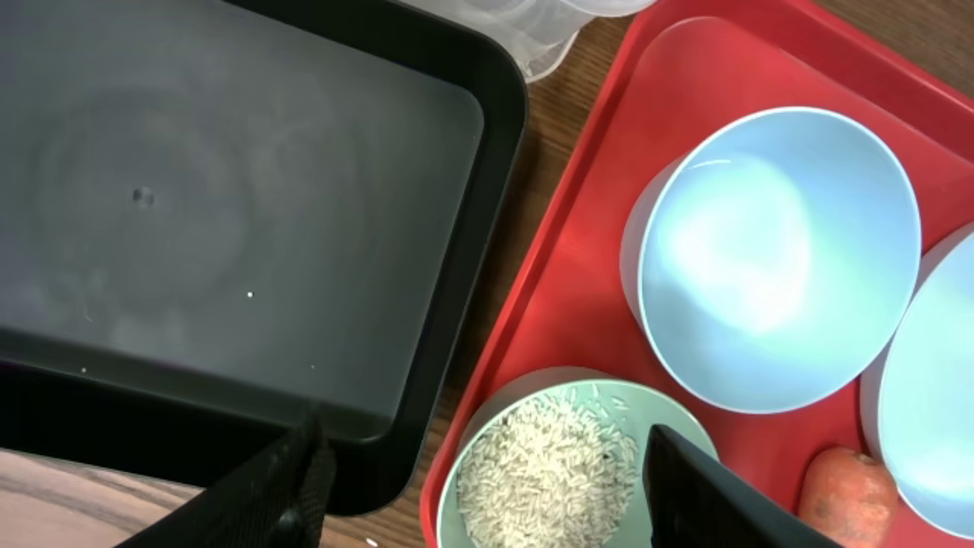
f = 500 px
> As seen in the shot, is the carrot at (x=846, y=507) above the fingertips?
no
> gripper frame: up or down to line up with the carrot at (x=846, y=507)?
down
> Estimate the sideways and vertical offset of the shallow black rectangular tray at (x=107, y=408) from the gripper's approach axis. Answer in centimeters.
15.8 cm to the left and 6.8 cm down
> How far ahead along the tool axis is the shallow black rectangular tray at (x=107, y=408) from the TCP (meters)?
0.088 m
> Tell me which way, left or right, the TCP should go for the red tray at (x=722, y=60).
right
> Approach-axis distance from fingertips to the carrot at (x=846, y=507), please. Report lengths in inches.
3.6 in
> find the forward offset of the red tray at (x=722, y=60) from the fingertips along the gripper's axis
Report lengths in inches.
6.7 in
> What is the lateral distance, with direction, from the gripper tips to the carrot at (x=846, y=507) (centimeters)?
17.3 cm to the right
